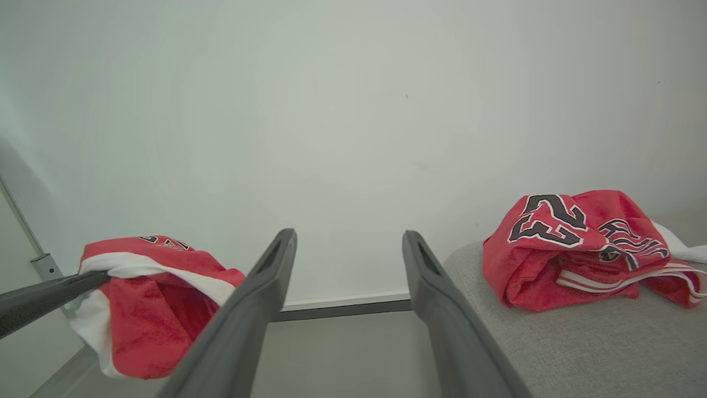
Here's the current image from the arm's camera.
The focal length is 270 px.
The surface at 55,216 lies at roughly 31.0 in from the camera.
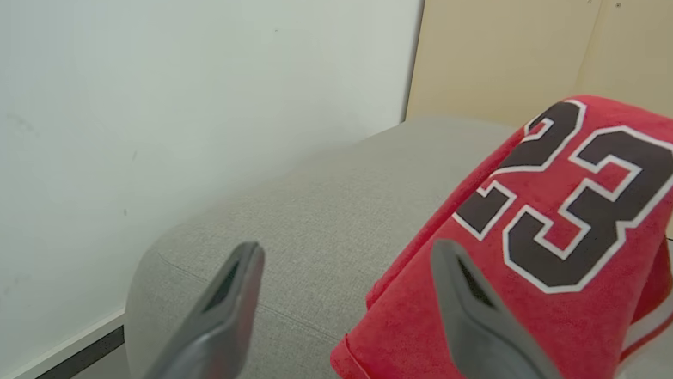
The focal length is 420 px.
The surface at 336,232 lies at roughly 19.8 in from the camera.
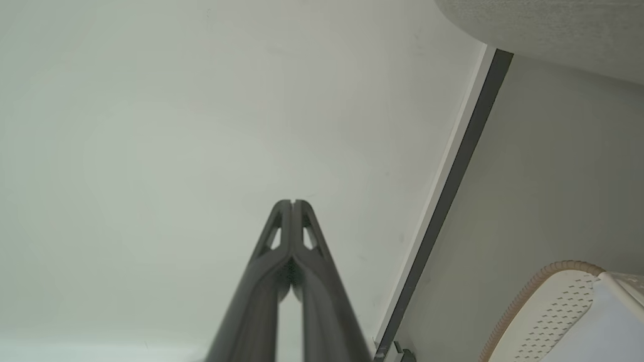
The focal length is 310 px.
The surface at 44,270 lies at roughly 29.5 in from the camera.
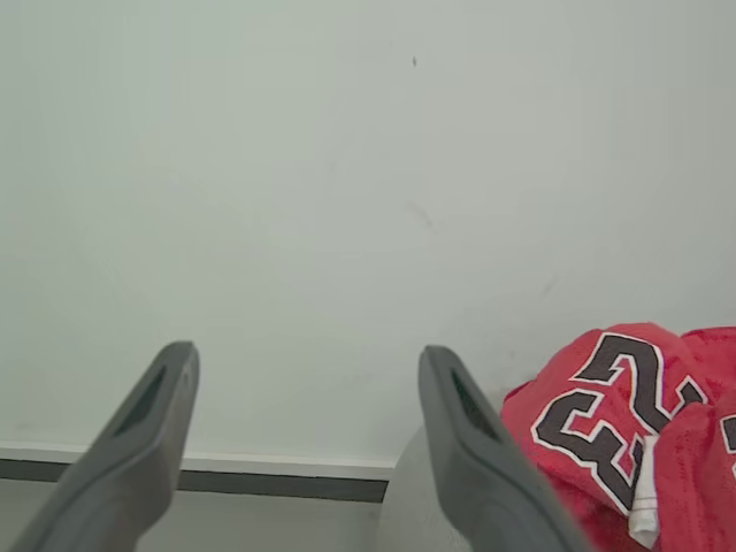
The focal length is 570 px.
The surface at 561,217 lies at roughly 26.2 in from the camera.
